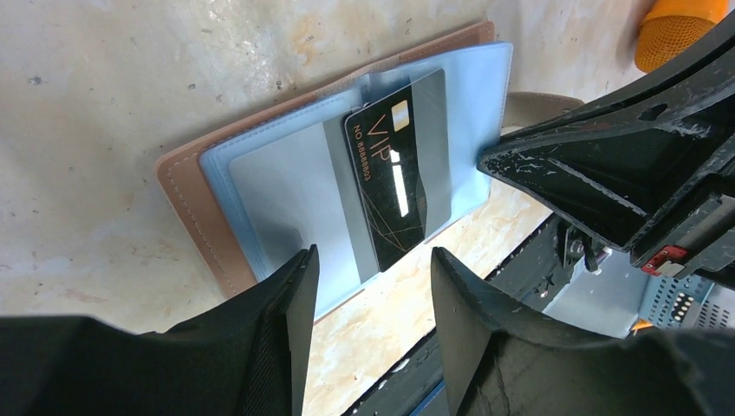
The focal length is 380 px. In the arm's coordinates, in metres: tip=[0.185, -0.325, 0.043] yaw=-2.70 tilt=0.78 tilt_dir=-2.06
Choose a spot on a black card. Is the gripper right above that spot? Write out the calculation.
Black card: pixel (381, 126)
Where the gripper would land: (343, 235)
Error right in the picture ≈ 0.017 m
Error up in the picture ≈ 0.046 m
Picture right, in the arm's axes = (cos(yaw), sin(yaw)) = (cos(-2.70), sin(-2.70)) = (-0.904, -0.427)
Picture up, in the arm's axes = (-sin(yaw), cos(yaw)) = (0.427, -0.904)
Move = error right × picture right + error up × picture up = 0.017 × (-0.904, -0.427) + 0.046 × (0.427, -0.904) = (0.004, -0.049) m
Target = tip + move = (0.185, -0.325) + (0.004, -0.049) = (0.189, -0.374) m
Distance to move = √(0.004² + (-0.049)²) = 0.049 m
Lined up (within 0.02 m)? 0.049 ≥ 0.02, so no
